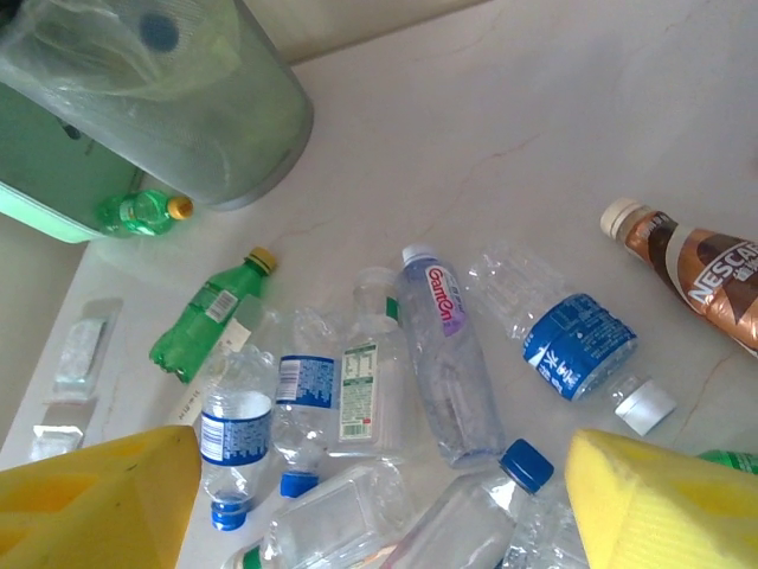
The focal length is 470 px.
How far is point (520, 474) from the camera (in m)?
0.300
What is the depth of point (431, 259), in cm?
38.9
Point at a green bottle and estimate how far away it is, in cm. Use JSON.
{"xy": [182, 349], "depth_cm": 45.8}
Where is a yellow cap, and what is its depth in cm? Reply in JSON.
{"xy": [258, 255], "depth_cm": 51.1}
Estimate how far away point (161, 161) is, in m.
0.521
